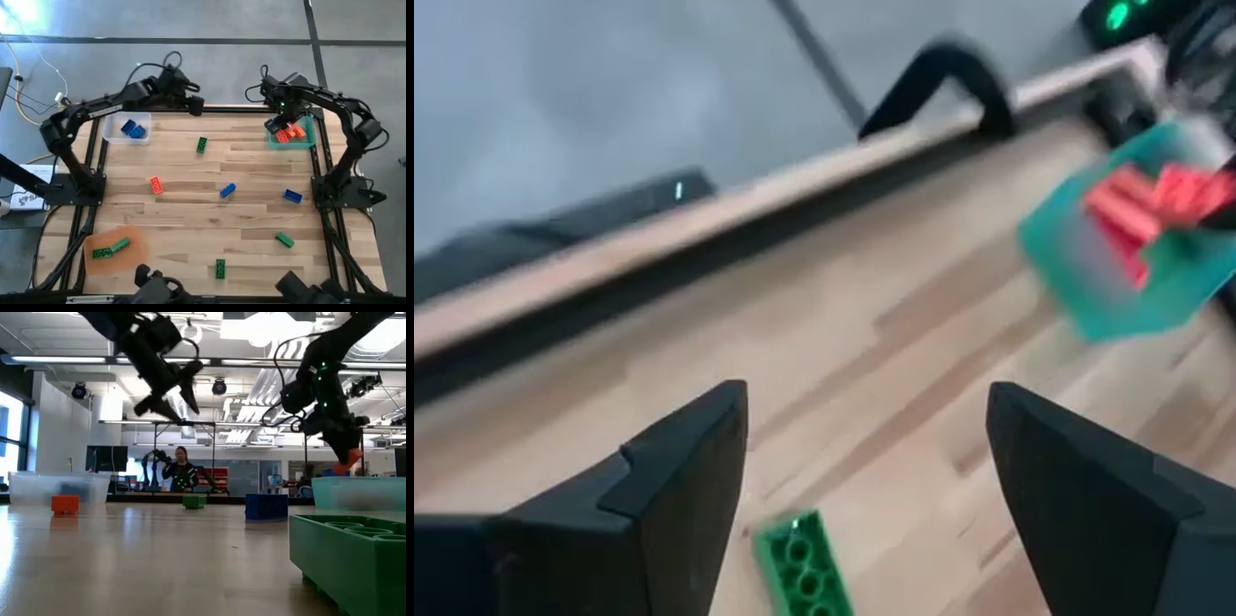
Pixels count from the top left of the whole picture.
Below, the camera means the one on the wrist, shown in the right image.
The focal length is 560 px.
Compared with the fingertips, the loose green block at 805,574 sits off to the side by 2.1 centimeters left.
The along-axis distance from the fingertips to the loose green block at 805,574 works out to 11.4 centimeters.
